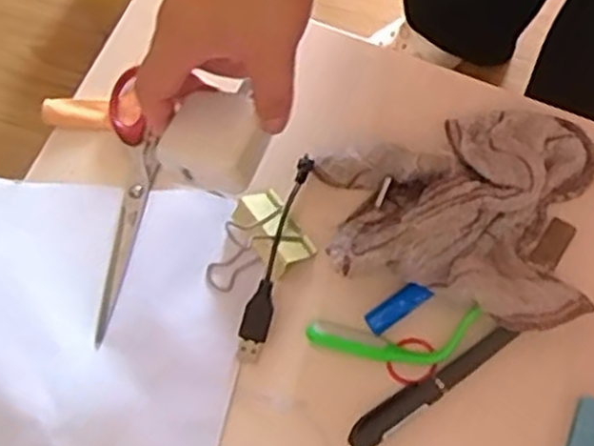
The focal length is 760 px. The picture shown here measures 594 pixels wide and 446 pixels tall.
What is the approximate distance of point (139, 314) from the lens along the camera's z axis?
460 mm

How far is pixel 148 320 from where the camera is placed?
459 mm

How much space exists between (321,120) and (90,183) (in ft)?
0.493

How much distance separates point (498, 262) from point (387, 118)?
4.38 inches

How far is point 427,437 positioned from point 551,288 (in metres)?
0.107

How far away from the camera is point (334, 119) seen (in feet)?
1.554

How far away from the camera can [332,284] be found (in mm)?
454

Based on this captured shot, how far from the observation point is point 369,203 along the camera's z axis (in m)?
0.464

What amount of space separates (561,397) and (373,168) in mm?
168

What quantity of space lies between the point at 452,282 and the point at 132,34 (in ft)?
0.907

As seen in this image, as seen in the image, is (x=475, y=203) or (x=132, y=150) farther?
(x=132, y=150)

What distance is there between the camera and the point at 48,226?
0.479m

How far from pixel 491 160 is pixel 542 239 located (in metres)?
0.061

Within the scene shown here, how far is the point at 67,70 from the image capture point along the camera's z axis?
106.8 cm

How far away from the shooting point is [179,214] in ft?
1.561

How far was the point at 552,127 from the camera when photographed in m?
0.444

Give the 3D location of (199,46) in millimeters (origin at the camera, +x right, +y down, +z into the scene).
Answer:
(-46, -86, 364)

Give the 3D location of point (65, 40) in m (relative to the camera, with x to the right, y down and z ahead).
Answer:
(-0.319, -0.257, 1.064)

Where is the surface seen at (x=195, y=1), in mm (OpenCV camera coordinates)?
(-48, -108, 363)
